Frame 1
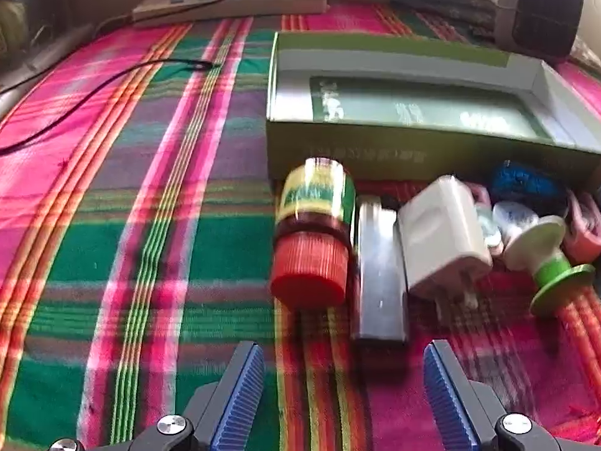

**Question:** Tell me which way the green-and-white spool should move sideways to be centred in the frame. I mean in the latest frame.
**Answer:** Left.

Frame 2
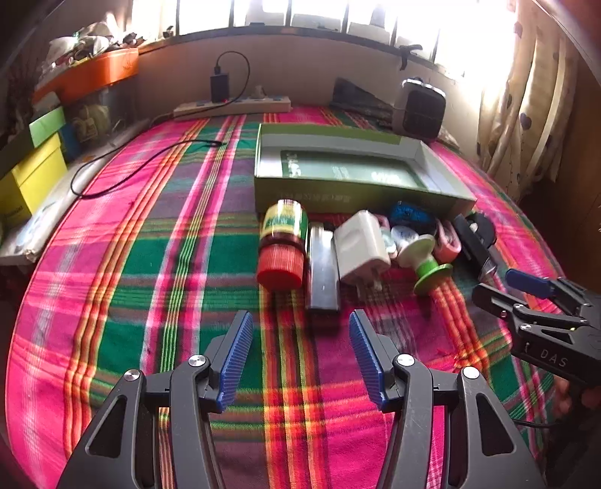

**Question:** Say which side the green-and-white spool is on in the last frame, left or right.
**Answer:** Right.

